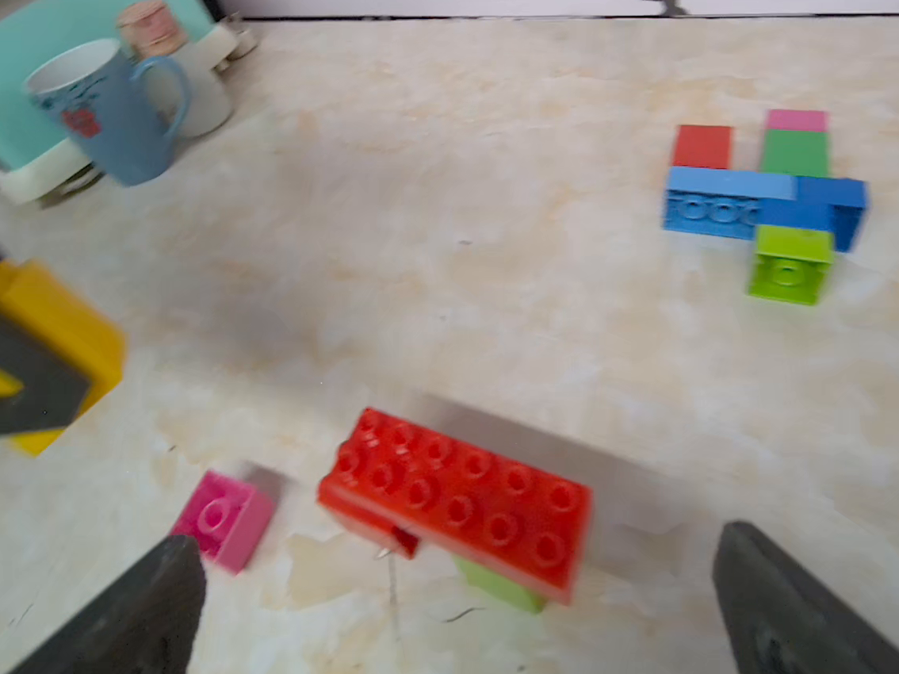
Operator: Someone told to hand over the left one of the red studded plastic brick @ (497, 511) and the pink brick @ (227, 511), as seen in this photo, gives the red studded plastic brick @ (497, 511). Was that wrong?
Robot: Yes
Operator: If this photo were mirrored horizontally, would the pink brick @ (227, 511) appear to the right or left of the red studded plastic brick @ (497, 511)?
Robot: Right
